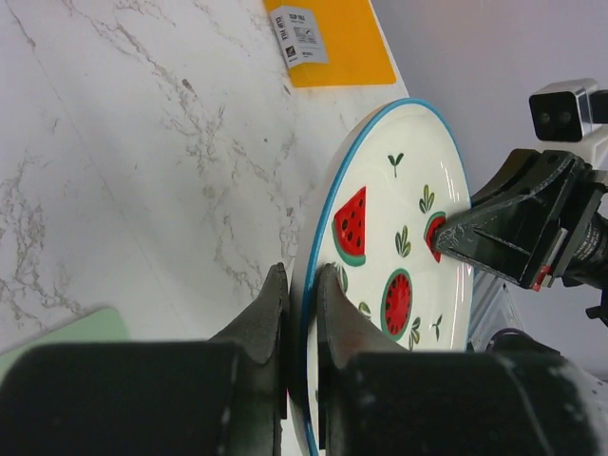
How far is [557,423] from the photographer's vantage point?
0.030m

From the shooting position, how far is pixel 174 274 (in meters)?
0.314

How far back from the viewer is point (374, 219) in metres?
0.188

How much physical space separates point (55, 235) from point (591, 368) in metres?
0.880

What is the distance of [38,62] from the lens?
27.6 centimetres

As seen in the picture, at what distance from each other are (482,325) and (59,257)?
2.078 feet

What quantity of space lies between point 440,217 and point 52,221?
0.271 m

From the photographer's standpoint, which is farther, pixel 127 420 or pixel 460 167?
pixel 460 167

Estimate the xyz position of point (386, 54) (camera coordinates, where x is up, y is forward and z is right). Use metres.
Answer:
(0.287, 0.608, 0.126)

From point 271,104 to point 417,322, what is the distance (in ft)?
0.969

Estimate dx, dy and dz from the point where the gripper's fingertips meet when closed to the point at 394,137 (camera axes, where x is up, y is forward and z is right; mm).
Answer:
(66, 42, 45)

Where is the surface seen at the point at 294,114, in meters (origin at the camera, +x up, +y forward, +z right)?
(0.137, 0.443, -0.017)

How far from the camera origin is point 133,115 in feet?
1.036

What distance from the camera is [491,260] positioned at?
267mm

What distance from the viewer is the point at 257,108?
408mm

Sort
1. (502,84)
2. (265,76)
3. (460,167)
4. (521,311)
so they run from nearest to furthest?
(460,167), (265,76), (502,84), (521,311)

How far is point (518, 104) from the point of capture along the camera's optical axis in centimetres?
58.7

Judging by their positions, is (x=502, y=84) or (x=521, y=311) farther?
(x=521, y=311)

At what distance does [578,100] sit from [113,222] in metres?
0.360

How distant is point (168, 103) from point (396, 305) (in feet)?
0.885

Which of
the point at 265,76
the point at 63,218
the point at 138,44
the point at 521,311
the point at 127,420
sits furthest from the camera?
the point at 521,311

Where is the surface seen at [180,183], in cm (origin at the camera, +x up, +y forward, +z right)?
(4.1, 33.2, -11.6)

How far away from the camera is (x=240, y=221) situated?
1.202 ft

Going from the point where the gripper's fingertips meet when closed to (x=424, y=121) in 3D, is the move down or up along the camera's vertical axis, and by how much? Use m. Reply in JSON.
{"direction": "up", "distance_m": 0.078}

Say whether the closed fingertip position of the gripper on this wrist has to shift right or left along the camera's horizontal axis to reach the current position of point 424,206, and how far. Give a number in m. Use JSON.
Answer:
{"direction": "right", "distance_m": 0.073}

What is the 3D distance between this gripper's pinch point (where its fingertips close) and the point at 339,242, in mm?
23
